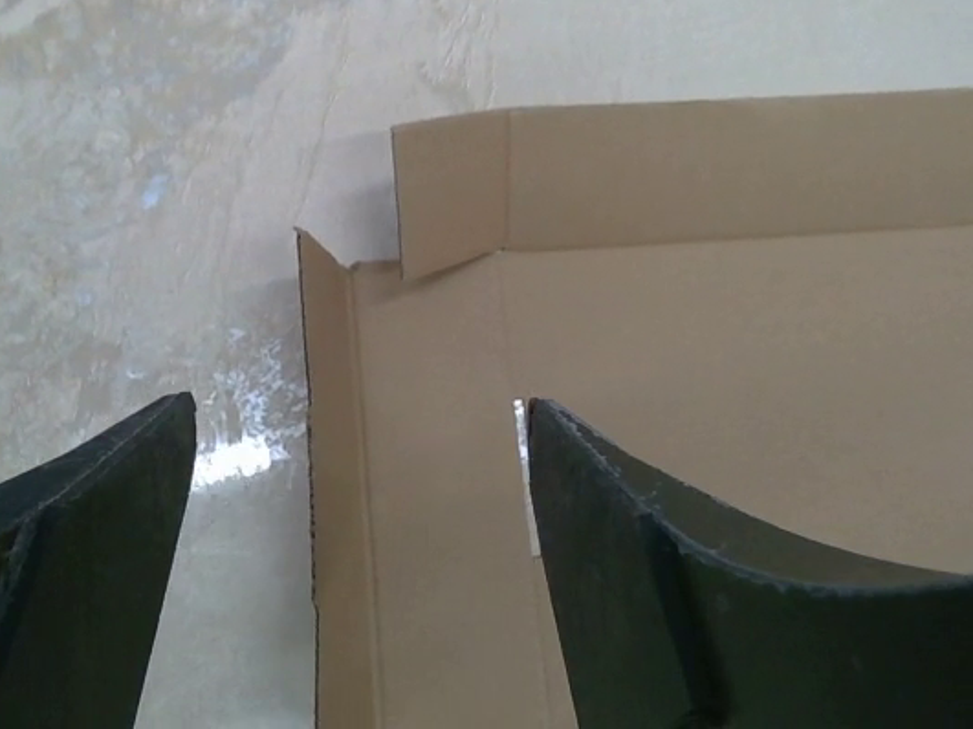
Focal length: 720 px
Which way does the box at x=735, y=281 travel if it's shoved outward, away from the photo's middle, right or left?
right
If the robot turned its wrist camera as little as possible so that the box at x=735, y=281 ended up dead centre, would it turn left or right?
right
